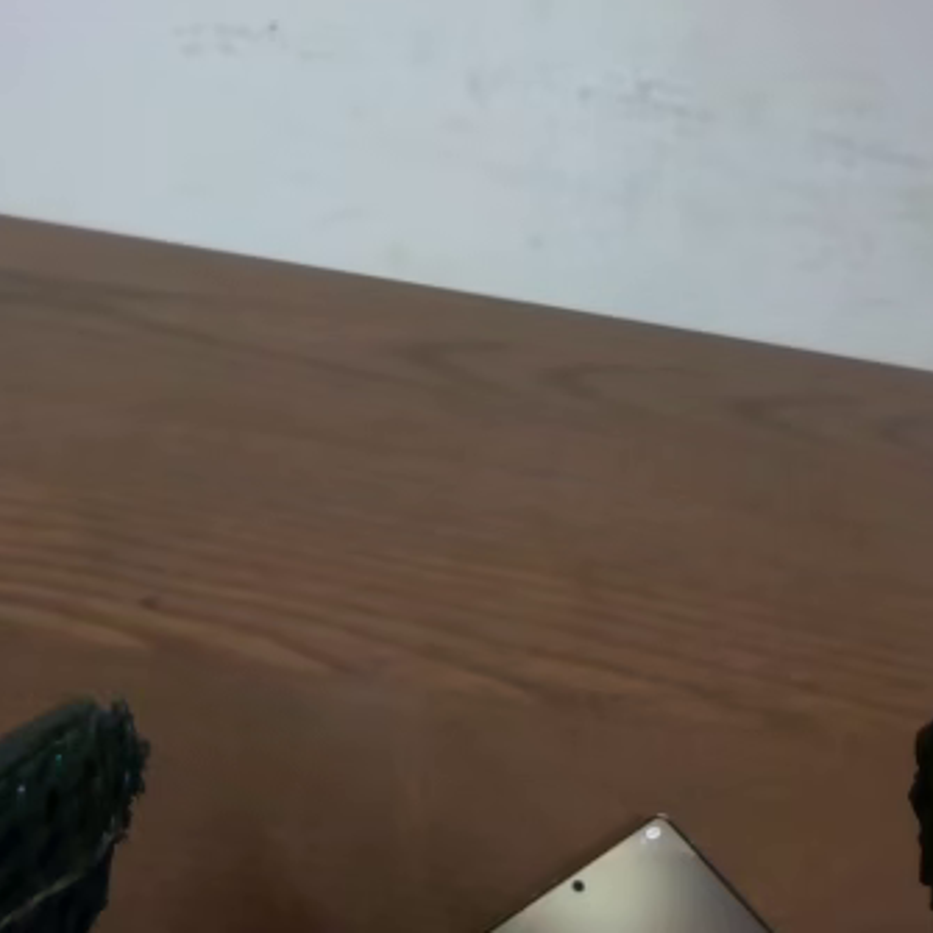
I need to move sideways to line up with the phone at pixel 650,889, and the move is 3.4 centimeters to the right.
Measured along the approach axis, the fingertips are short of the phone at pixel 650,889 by 10.1 centimeters.
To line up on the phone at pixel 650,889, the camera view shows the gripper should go down.
